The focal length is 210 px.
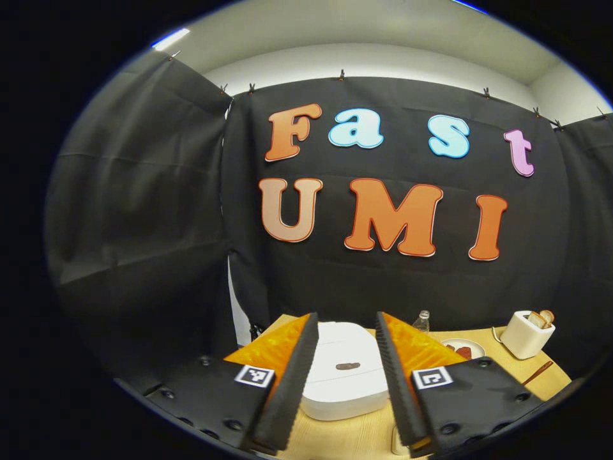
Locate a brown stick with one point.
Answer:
(537, 372)

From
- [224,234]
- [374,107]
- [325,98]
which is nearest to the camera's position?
[374,107]

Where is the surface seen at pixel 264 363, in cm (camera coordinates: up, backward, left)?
(-7.0, -7.5, 2.4)

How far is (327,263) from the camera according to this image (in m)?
0.821

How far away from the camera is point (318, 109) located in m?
0.803

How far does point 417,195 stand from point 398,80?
0.688m

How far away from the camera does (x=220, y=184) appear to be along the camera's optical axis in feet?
3.301

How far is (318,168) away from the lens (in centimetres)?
80.9

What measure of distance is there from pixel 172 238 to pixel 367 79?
3.927 feet

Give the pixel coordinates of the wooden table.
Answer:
(346, 434)

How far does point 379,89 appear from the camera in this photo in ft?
2.270

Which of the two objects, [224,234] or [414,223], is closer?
[414,223]

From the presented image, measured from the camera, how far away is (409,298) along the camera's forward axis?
68.8 centimetres

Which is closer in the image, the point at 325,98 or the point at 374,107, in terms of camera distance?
the point at 374,107

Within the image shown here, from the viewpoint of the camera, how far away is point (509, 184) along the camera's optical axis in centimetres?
49.3

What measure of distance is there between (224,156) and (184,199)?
38.1cm

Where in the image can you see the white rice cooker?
(346, 383)

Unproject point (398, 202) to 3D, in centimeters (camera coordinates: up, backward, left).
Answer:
(11.6, -69.3, -33.6)

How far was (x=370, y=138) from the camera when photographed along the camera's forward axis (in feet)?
2.369

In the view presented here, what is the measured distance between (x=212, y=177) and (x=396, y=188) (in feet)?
2.868

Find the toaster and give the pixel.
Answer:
[528,333]

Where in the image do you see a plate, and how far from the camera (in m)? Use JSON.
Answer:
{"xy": [476, 349], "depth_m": 0.386}
